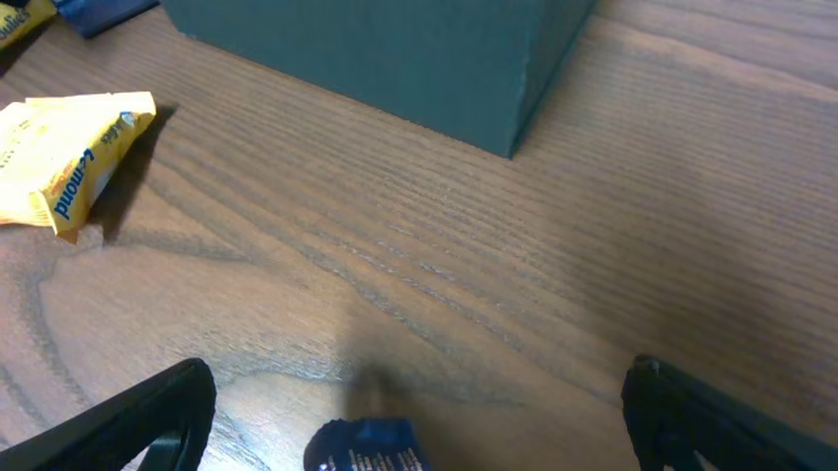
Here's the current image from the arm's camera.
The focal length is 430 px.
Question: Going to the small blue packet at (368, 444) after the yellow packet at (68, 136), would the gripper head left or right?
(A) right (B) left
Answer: A

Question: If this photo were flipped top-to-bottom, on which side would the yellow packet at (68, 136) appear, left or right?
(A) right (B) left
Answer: B

